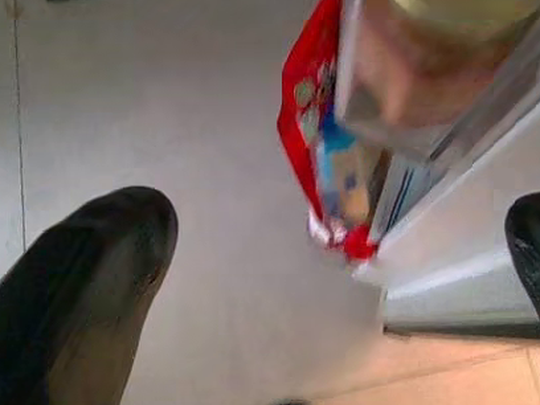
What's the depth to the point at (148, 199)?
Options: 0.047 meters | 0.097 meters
0.097 meters
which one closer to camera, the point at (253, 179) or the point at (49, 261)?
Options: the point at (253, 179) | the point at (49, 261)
the point at (49, 261)
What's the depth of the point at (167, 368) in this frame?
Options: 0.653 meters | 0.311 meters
0.653 meters
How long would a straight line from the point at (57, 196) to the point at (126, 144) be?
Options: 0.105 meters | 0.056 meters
0.105 meters
